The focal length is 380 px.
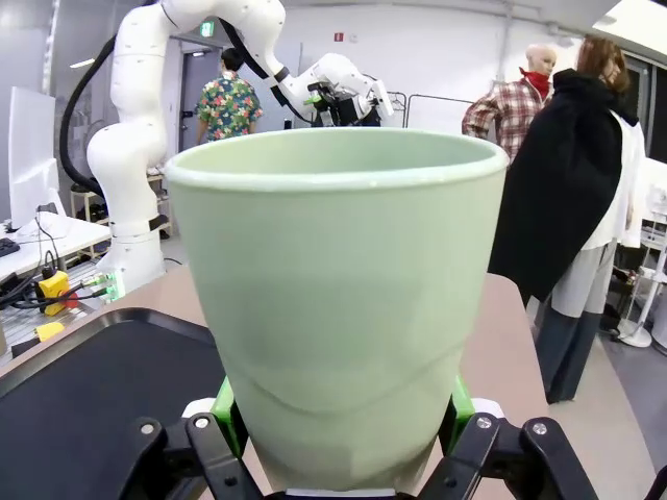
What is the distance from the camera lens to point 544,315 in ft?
4.811

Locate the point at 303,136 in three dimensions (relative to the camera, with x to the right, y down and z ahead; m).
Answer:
(-0.011, -0.043, 0.123)

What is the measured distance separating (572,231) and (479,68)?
286.3cm

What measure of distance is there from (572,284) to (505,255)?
0.313 m

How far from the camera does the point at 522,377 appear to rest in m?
0.406

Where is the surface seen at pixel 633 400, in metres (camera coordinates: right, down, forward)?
(1.617, 0.744, 1.497)

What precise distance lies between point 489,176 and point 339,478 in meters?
0.090

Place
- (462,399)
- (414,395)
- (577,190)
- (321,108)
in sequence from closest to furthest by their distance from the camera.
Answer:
1. (414,395)
2. (462,399)
3. (321,108)
4. (577,190)

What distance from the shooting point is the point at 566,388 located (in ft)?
4.934

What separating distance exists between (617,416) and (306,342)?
209.1cm

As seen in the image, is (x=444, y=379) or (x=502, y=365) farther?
(x=502, y=365)

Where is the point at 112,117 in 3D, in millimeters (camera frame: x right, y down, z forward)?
(-2095, -1372, 2919)

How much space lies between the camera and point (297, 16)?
3740 mm

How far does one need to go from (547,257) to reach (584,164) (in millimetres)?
385

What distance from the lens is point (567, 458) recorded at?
7.8 centimetres

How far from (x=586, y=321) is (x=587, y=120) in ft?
2.748

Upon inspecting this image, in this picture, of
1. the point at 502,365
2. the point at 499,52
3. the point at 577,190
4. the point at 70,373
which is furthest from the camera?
the point at 499,52

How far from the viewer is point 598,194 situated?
1.118 m

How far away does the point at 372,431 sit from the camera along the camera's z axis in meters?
0.088

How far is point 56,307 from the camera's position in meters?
0.675

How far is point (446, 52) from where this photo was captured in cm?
334.3

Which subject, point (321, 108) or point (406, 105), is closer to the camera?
point (321, 108)

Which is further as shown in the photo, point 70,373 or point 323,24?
point 323,24
